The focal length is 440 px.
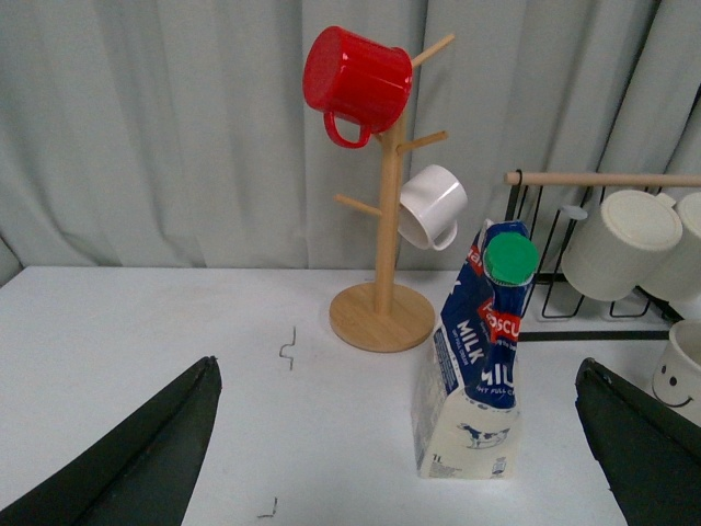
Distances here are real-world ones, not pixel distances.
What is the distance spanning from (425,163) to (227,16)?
257 millimetres

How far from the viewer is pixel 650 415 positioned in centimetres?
7.9

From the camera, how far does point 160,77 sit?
1.520ft

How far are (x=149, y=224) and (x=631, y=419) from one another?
0.580 m

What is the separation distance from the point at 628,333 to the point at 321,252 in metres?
0.386

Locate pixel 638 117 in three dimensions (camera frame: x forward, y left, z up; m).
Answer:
(0.479, -0.318, 0.168)

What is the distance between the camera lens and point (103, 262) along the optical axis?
2.042 ft

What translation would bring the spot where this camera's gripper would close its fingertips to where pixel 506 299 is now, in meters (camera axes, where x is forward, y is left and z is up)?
(0.152, -0.082, 0.004)

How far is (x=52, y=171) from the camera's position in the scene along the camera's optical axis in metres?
0.525

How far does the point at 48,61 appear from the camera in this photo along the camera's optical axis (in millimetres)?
441

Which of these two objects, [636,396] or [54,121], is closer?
[636,396]

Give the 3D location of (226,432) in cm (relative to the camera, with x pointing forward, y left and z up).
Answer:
(38.8, 11.1, -14.5)

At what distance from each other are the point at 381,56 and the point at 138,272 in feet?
1.500

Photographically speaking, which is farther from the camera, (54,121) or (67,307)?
(67,307)

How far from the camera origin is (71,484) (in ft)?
0.206

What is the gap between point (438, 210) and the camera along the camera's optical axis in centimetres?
45.8

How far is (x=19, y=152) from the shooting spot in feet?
1.656

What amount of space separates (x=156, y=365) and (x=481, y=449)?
1.100ft

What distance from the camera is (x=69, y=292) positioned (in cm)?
57.2

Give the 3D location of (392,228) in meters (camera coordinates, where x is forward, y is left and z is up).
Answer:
(0.455, -0.044, 0.043)

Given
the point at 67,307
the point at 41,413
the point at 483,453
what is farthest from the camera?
the point at 67,307

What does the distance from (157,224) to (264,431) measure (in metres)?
0.320

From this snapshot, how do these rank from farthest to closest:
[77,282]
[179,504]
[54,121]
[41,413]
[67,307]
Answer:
[77,282]
[67,307]
[54,121]
[41,413]
[179,504]

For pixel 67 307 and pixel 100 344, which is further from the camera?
pixel 67 307

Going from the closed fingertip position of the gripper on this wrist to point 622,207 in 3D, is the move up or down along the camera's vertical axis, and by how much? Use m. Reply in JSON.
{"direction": "up", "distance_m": 0.082}

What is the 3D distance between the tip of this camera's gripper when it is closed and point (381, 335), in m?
0.391

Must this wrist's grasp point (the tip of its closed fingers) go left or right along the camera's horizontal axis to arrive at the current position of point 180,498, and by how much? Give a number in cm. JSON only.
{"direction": "left", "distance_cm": 4.2}
